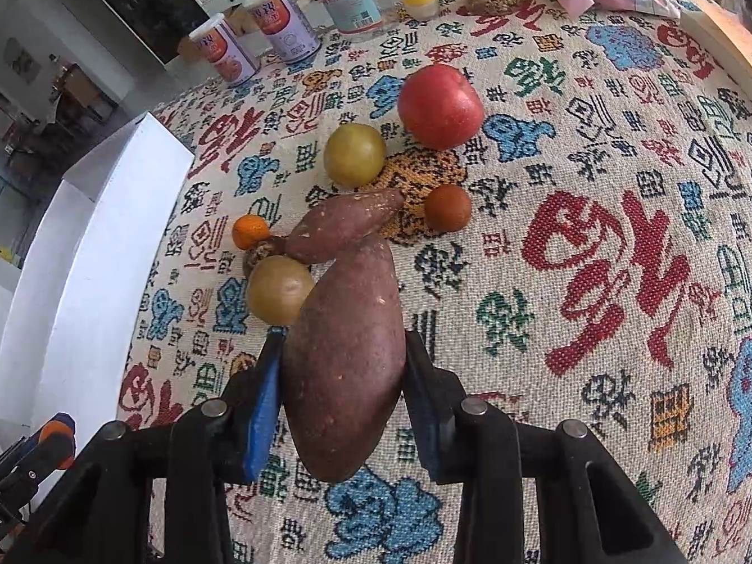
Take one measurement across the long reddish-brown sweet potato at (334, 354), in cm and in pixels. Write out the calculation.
Real size ≈ 3.5 cm
Opposite edges: (285, 346), (403, 367)
Apparent size = sqrt((403 - 285)^2 + (367 - 346)^2) = 120 px
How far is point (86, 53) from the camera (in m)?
2.801
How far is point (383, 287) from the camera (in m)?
0.102
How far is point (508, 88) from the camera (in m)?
0.262
